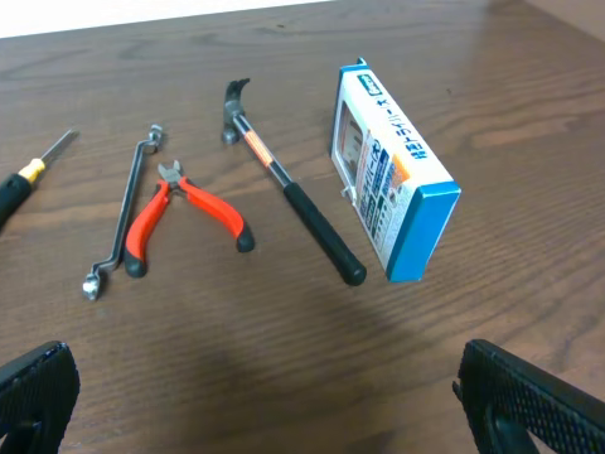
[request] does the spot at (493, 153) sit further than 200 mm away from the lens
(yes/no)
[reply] Yes
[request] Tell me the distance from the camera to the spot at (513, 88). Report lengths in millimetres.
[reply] 433
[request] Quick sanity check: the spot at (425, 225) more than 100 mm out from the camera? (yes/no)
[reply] Yes
